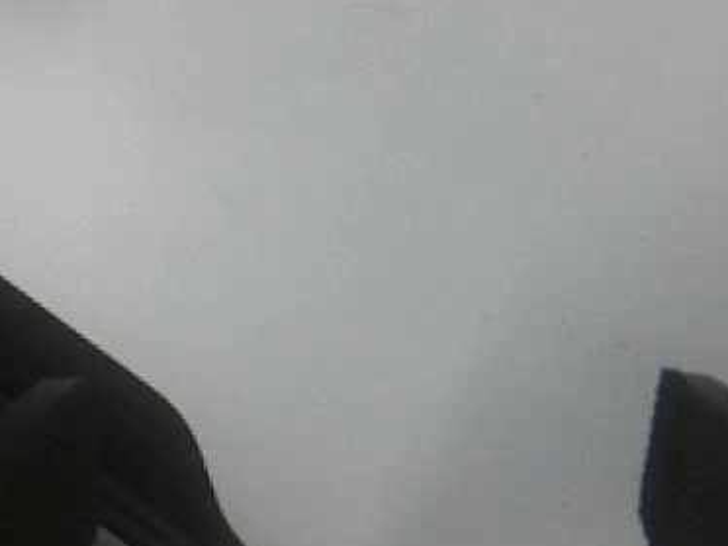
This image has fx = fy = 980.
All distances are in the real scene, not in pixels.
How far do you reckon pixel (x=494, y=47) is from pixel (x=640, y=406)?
14.5 centimetres
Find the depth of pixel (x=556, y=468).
36.4 centimetres
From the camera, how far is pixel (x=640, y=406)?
36.6 centimetres
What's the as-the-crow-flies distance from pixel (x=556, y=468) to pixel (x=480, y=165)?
11.5 centimetres
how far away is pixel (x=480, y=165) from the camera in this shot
36.9 centimetres
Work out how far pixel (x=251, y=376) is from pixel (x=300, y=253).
4.9 centimetres
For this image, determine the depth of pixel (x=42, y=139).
36.7 centimetres
